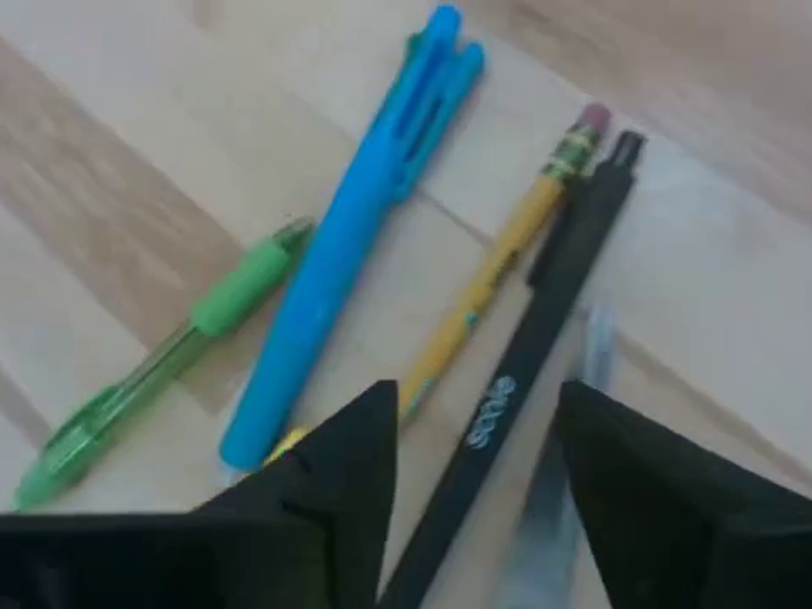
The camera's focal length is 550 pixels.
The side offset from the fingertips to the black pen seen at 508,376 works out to 1.0 cm to the right.
